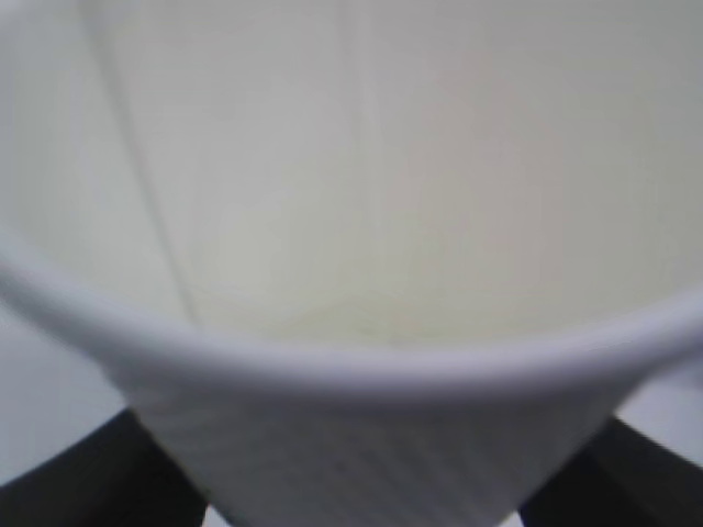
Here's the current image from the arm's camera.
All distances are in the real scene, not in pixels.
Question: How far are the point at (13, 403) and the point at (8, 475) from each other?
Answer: 0.05 meters

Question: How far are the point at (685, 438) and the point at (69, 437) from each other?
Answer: 0.37 meters

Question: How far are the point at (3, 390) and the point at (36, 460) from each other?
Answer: 0.07 meters

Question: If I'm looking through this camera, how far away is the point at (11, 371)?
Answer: 0.38 meters

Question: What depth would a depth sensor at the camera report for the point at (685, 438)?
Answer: 0.32 meters

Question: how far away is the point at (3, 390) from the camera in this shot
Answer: 0.37 meters

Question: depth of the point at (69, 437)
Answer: 0.34 meters

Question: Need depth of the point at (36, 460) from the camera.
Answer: 0.33 meters

